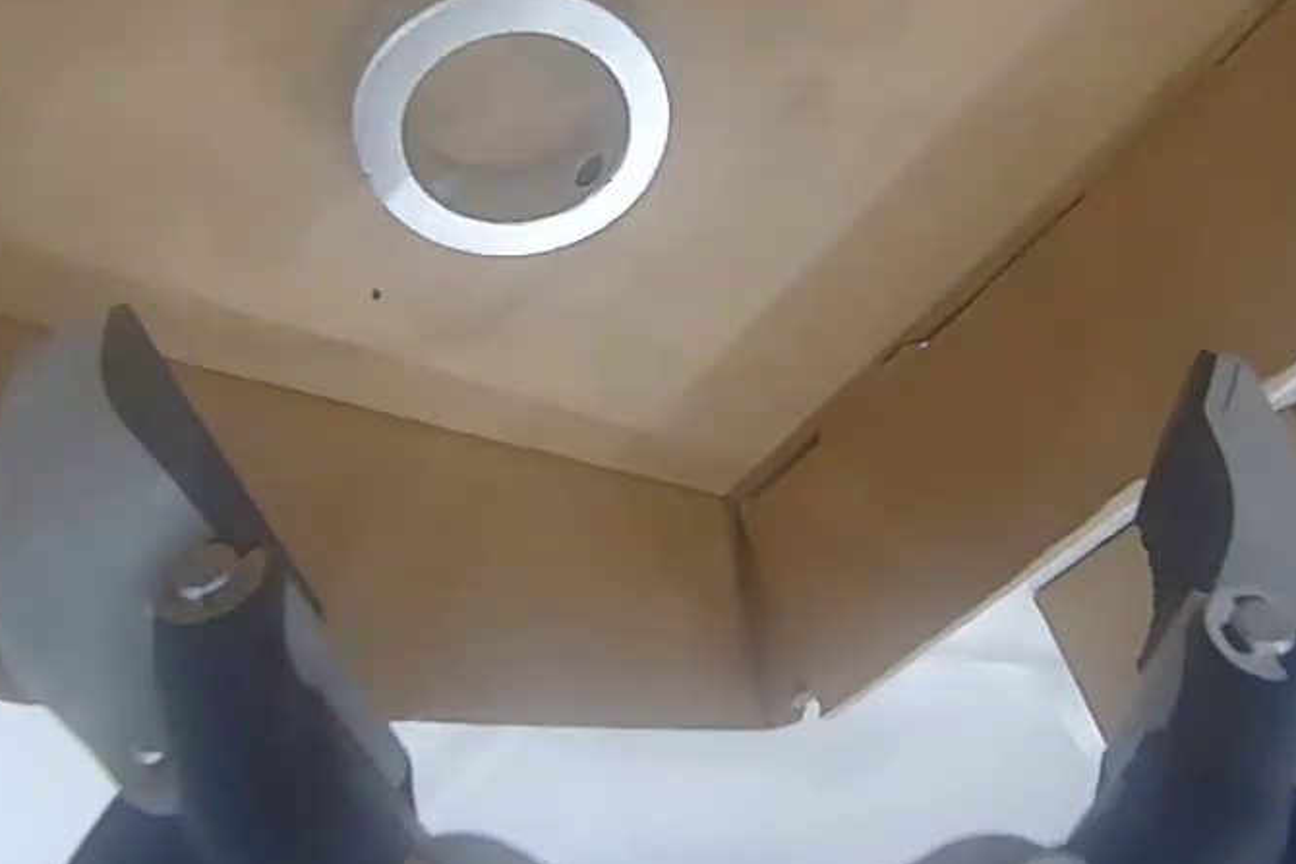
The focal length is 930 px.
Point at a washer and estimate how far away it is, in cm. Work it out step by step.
Pixel: (530, 209)
Opposite edges: (392, 29), (639, 196)
Apparent span = √((639 - 392)² + (196 - 29)²) = 298 px
Actual span ≈ 4.7 cm
Depth = focal length × actual span / apparent span = 930 × 4.7 / 298 = 14.7 cm
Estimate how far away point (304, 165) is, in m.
0.157
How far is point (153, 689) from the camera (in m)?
0.075
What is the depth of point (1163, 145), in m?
0.206
